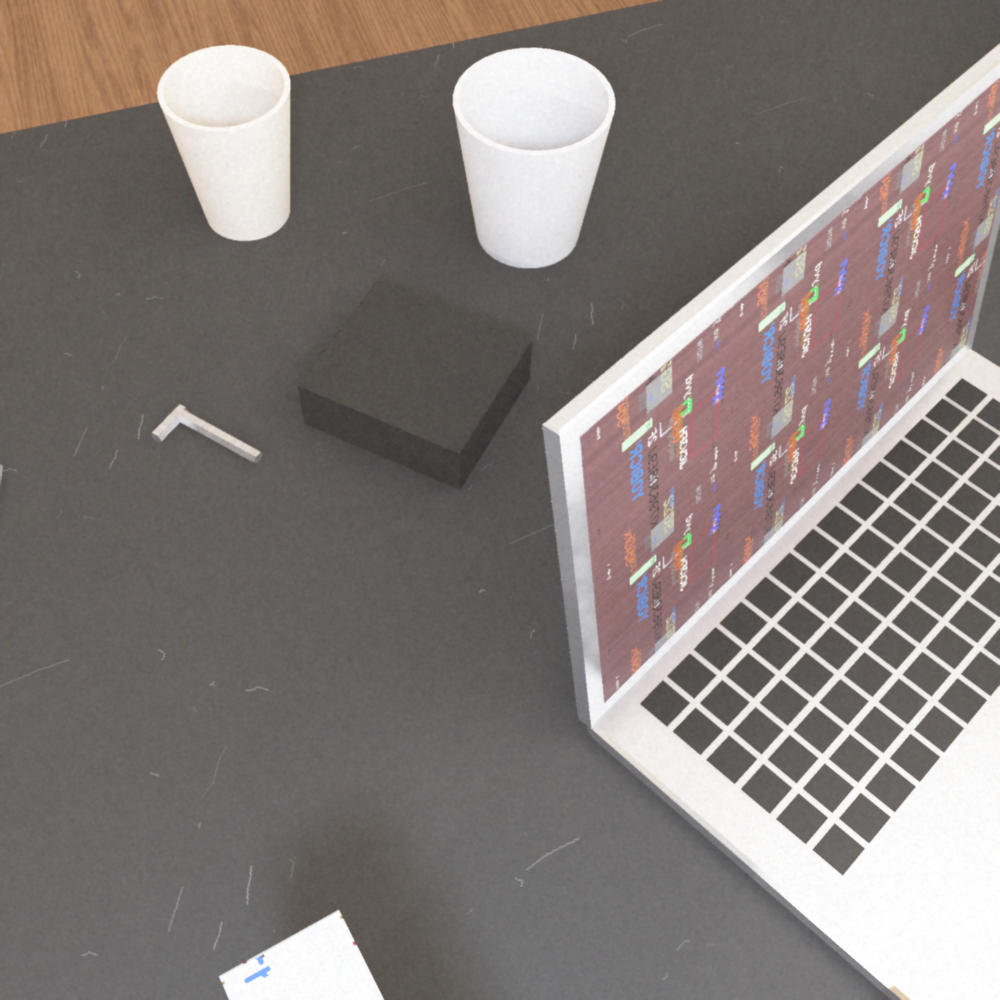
Give me the depth of the laptop seen at (817,557).
61.9 centimeters
What's the distance between the laptop seen at (817,557) and the hex key seen at (205,430)?
31.4 centimeters
depth of the point at (211,159)
68.6 centimeters
